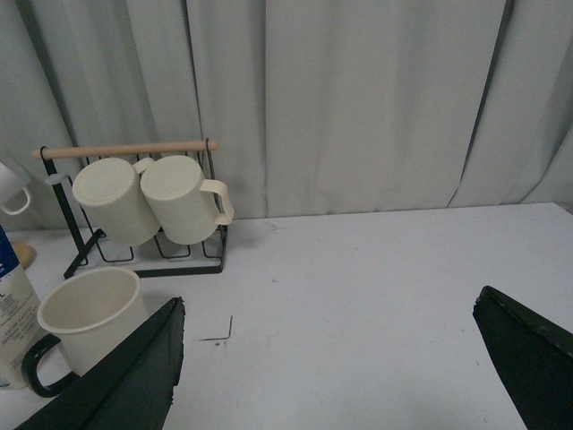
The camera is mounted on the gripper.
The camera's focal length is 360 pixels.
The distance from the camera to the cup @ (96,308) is 15.4 inches.
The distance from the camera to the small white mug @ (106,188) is 16.0 inches.
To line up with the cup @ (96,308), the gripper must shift left.
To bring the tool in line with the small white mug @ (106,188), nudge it left.
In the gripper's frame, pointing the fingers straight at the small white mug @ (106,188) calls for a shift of 8.5 inches left and 4.1 inches down.
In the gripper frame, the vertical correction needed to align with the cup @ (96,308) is 8.3 inches down.
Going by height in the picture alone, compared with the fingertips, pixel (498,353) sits lower.
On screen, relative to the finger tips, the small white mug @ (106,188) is higher.
